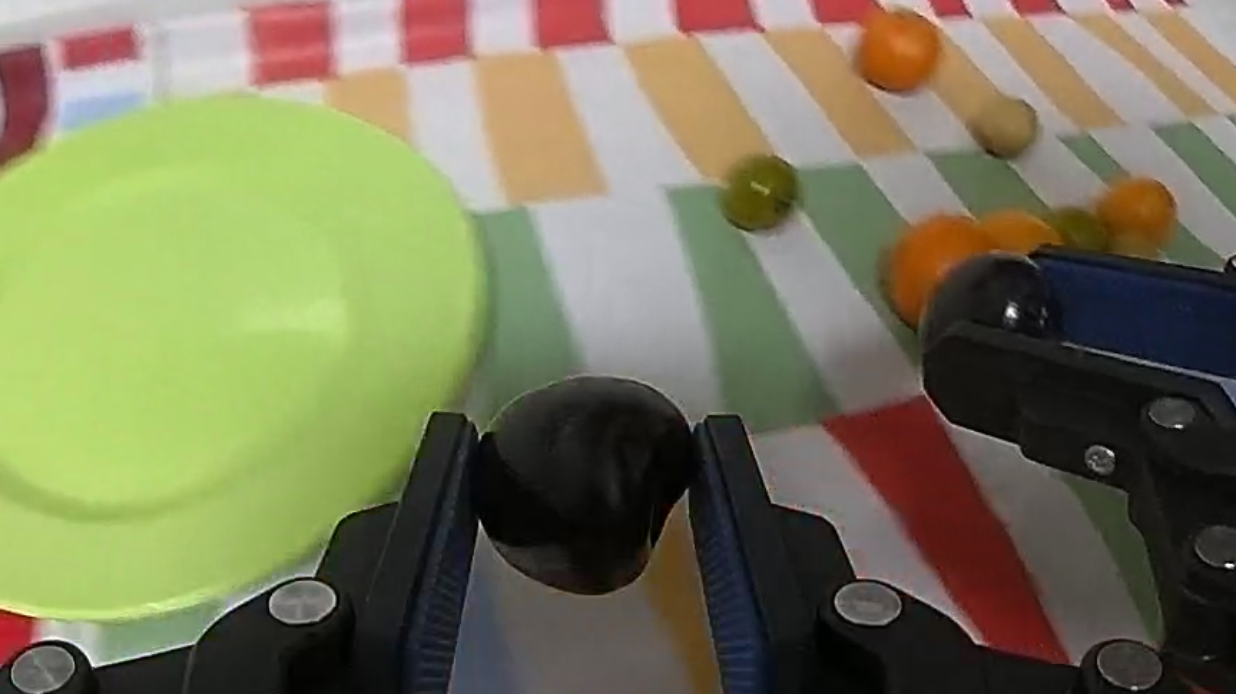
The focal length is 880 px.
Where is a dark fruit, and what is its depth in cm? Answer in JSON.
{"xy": [583, 501], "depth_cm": 10.2}
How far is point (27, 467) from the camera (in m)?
0.218
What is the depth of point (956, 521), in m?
0.222
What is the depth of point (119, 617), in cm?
17.7
